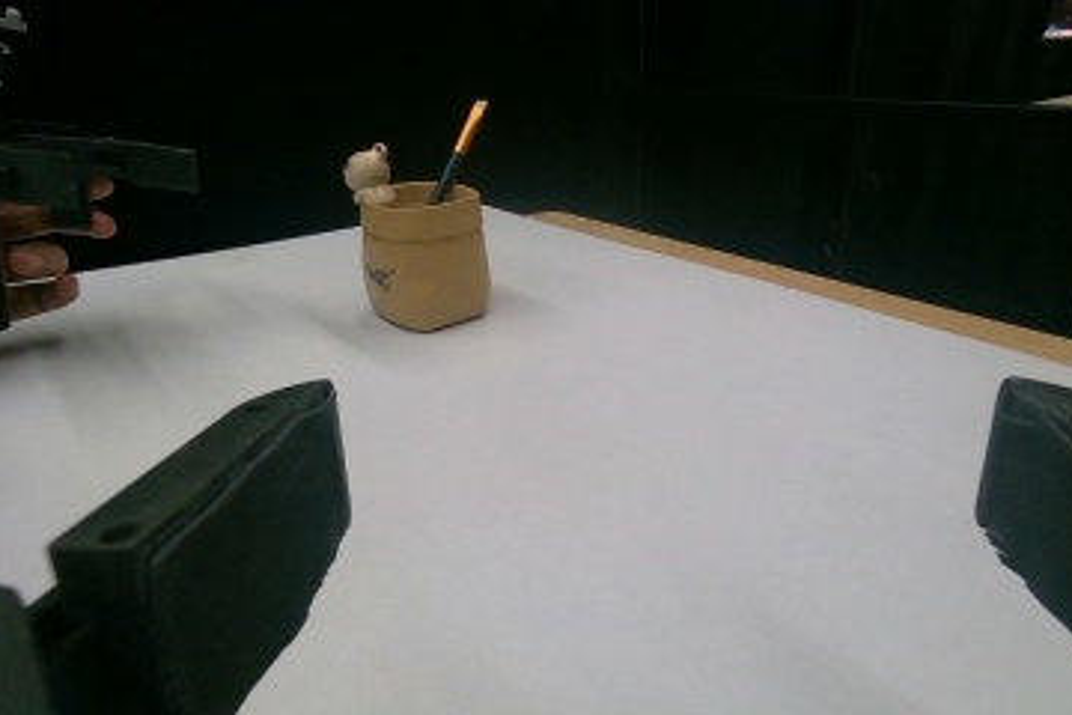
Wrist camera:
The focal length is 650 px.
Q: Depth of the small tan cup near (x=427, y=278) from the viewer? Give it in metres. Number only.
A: 0.384
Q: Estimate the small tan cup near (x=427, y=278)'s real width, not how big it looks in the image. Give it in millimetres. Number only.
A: 72
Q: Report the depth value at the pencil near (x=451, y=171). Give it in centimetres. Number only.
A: 41.3
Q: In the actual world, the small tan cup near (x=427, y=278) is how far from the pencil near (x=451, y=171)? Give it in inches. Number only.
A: 3.1
